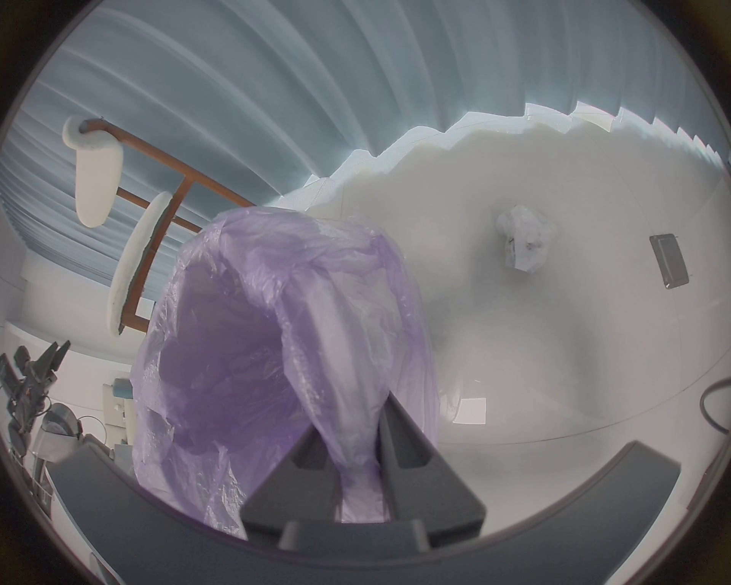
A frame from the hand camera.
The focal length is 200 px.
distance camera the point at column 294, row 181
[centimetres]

Approximately 64.8 centimetres

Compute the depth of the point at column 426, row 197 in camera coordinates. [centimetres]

Approximately 44.2 centimetres

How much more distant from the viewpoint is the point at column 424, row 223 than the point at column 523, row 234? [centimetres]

Approximately 15.9 centimetres

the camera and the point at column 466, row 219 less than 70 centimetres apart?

Yes

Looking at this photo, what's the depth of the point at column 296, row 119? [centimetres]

Approximately 42.5 centimetres

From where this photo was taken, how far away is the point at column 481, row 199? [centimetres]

Approximately 37.1 centimetres

